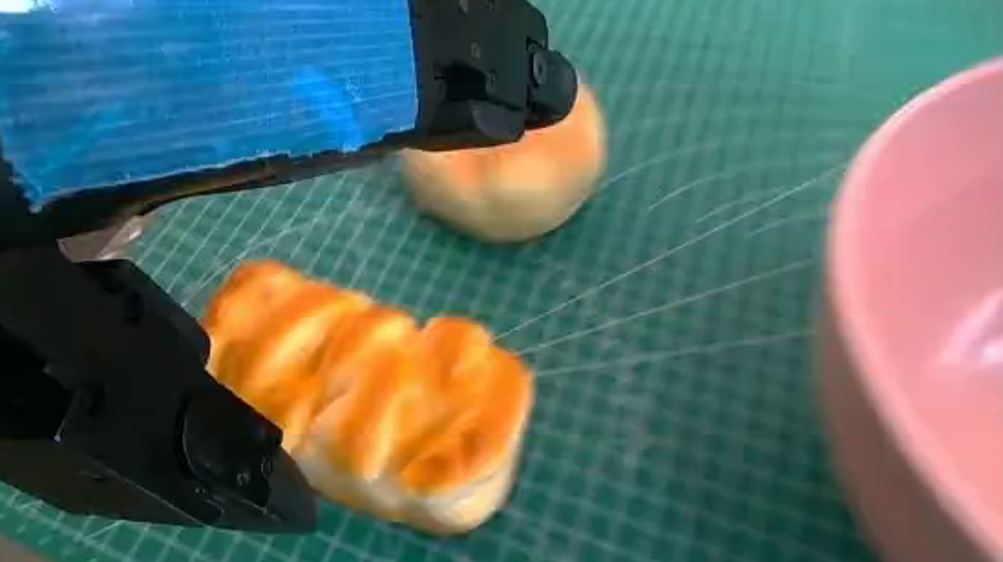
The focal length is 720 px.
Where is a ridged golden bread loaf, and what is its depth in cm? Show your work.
Position in the image: (368, 409)
Opposite edges: (328, 498), (387, 305)
Apparent size = √((387 - 328)² + (498 - 305)²) = 202 px
Actual size ≈ 5.7 cm
Depth = focal length × actual size / apparent size = 720 × 5.7 / 202 = 20.3 cm
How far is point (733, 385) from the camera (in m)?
0.238
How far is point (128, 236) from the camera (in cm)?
29.8
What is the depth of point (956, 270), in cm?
22.6
